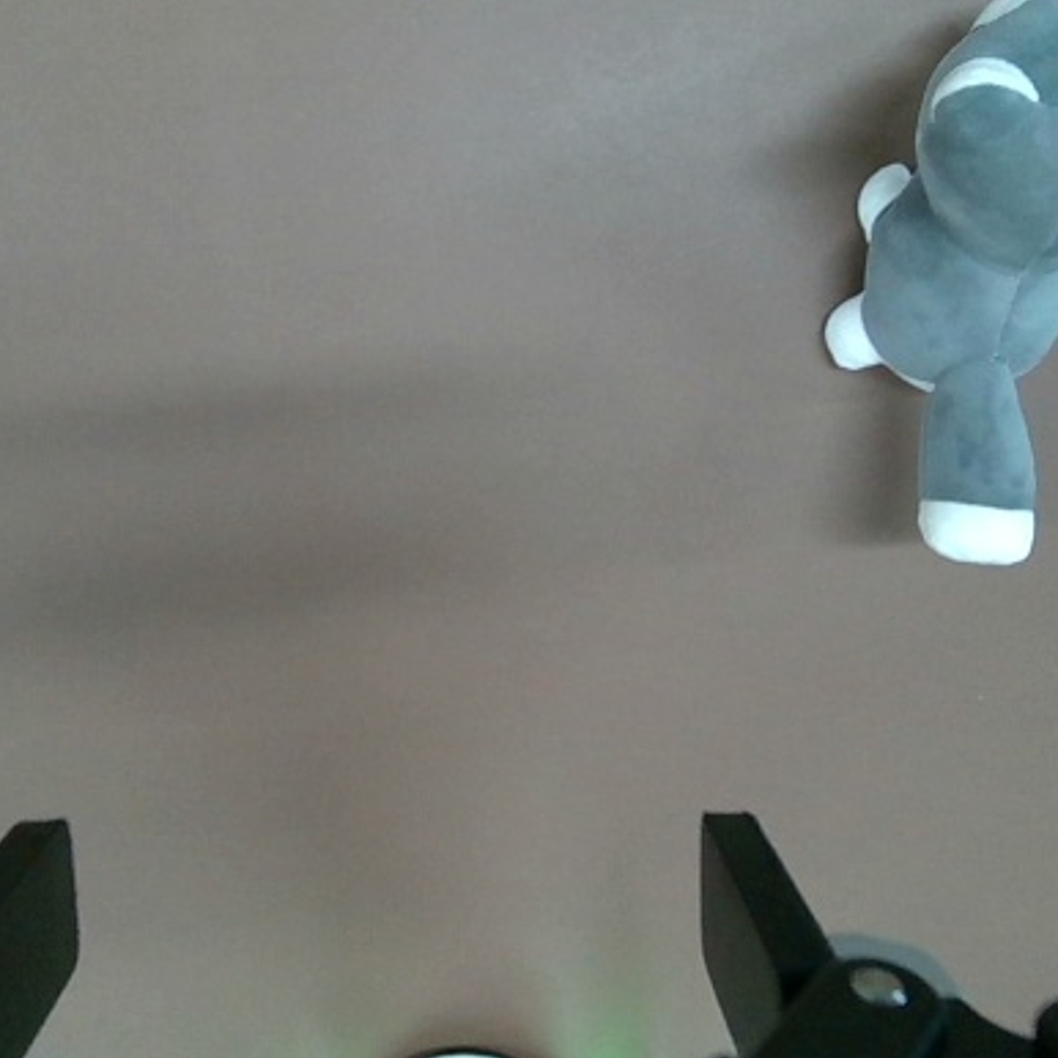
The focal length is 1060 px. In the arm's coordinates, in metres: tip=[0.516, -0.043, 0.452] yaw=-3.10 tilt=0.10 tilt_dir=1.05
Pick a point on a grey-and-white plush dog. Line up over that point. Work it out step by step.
Grey-and-white plush dog: at (1015, 237)
Spot straight below the gripper: (475, 387)
Offset right in the picture ~ 0.246 m
Offset up in the picture ~ 0.085 m
Picture right, in the arm's axes = (cos(yaw), sin(yaw)) = (cos(-3.10), sin(-3.10)) = (-0.999, -0.042)
Picture up, in the arm's axes = (-sin(yaw), cos(yaw)) = (0.042, -0.999)
Move = offset right * picture right + offset up * picture up = 0.246 * (-0.999, -0.042) + 0.085 * (0.042, -0.999) = (-0.242, -0.095) m
Goal = tip + move = (0.516, -0.043) + (-0.242, -0.095) = (0.274, -0.138) m
Length of the move = sqrt((-0.242)**2 + (-0.095)**2) = 0.260 m
Lined up before moving (within 0.02 m)? 0.260 >= 0.02, so no
